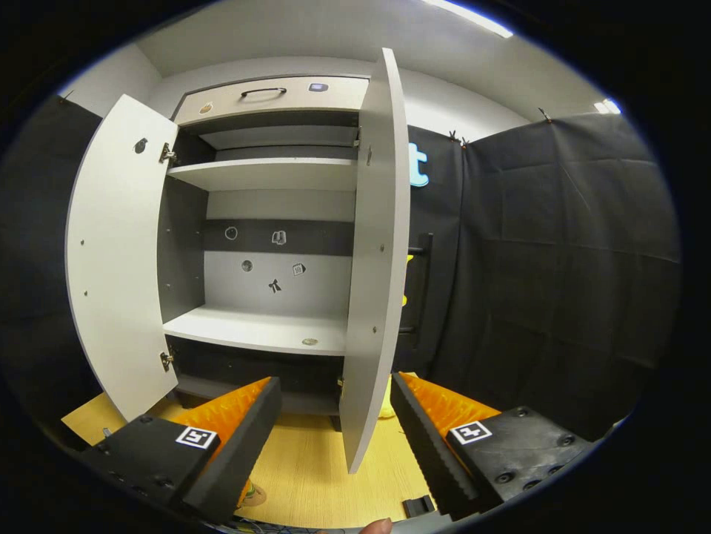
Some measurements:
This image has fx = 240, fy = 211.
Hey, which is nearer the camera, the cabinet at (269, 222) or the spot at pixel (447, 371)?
cabinet at (269, 222)
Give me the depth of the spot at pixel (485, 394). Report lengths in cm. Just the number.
84.8
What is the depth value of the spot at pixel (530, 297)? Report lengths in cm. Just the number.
76.2
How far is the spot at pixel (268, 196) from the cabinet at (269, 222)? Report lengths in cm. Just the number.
10.1
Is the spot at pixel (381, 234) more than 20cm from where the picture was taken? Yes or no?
Yes
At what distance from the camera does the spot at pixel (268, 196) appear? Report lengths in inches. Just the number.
27.5
